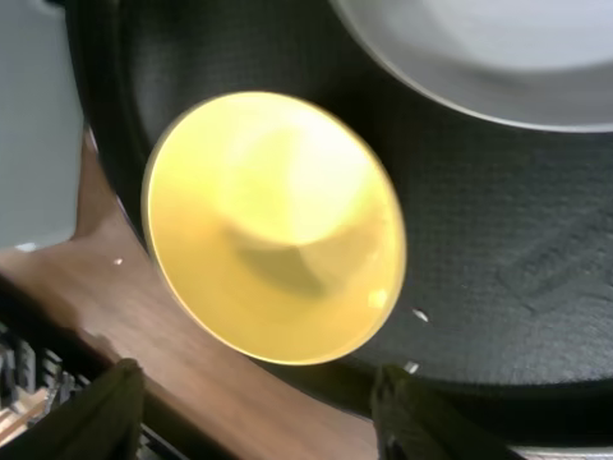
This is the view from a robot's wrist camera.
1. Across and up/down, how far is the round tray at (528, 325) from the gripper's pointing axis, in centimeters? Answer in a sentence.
To line the gripper up with the round tray at (528, 325) in its own frame, it should move 11.9 centimeters right and 4.2 centimeters down.
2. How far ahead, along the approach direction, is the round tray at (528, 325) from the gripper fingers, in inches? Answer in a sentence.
Projected onto the approach axis, the distance from the fingertips to the round tray at (528, 325) comes to 3.0 inches.
